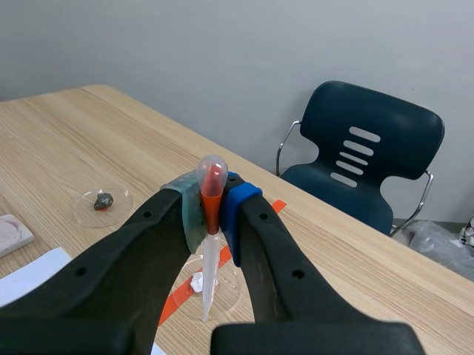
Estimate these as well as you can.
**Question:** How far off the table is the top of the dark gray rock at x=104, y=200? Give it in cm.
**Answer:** It reaches 2.0 centimetres.

